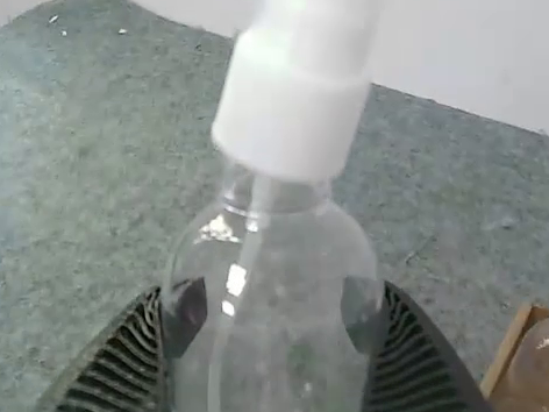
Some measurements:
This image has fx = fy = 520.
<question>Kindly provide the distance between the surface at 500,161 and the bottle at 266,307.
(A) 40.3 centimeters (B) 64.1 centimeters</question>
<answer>(A) 40.3 centimeters</answer>
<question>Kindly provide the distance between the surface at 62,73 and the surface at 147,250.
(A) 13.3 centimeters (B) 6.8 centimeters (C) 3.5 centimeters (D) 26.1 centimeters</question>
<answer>(D) 26.1 centimeters</answer>
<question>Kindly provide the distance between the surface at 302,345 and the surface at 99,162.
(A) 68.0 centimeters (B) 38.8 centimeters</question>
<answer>(B) 38.8 centimeters</answer>
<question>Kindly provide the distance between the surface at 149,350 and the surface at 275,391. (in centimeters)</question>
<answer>2.7 centimeters</answer>
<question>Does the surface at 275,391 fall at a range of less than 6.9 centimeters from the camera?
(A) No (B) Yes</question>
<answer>(A) No</answer>
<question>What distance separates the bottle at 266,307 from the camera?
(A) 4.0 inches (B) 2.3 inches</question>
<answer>(A) 4.0 inches</answer>
